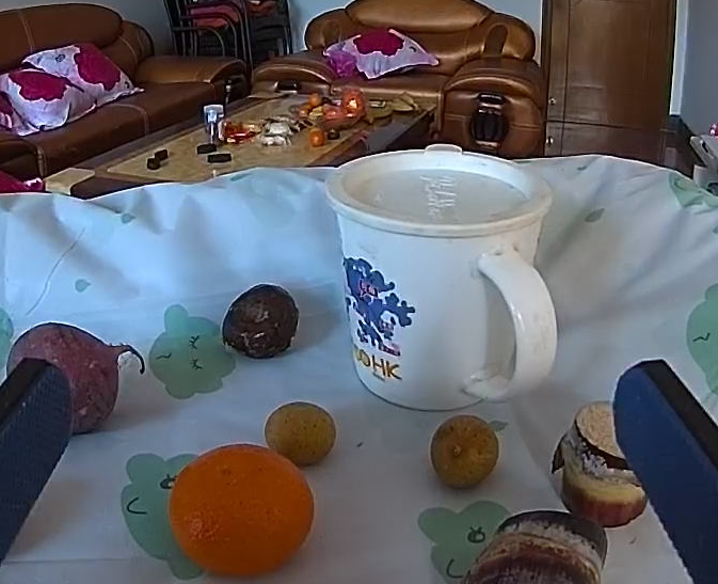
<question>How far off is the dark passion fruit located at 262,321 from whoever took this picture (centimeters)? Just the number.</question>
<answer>32.6</answer>
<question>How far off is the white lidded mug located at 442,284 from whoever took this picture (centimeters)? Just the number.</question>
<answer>25.9</answer>
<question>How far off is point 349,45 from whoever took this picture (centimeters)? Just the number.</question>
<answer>340.0</answer>
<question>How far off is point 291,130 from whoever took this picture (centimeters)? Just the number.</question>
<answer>199.2</answer>
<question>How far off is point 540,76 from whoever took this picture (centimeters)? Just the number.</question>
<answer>332.4</answer>
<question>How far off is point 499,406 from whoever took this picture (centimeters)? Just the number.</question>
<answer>29.9</answer>
